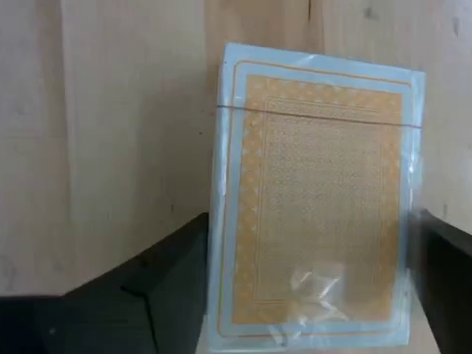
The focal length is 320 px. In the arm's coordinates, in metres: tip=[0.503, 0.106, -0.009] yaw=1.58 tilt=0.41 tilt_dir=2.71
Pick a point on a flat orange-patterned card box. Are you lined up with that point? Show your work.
Flat orange-patterned card box: pixel (309, 192)
Going straight down, the gripper lands at: (314, 228)
Gap right in the image ≈ -0.009 m
Gap up in the image ≈ 0.014 m
Image right, in the arm's axes = (cos(yaw), sin(yaw)) = (cos(1.58), sin(1.58)) = (-0.009, 1.000)
Image up, in the arm's axes = (-sin(yaw), cos(yaw)) = (-1.000, -0.009)
Move = gap right * image right + gap up * image up = -0.009 * (-0.009, 1.000) + 0.014 * (-1.000, -0.009) = (-0.014, -0.009) m
New position = tip + move = (0.503, 0.106) + (-0.014, -0.009) = (0.489, 0.097) m
Distance to move = sqrt((-0.014)^2 + (-0.009)^2) = 0.017 m
Lined up (within 0.02 m)? 0.017 < 0.02, so yes
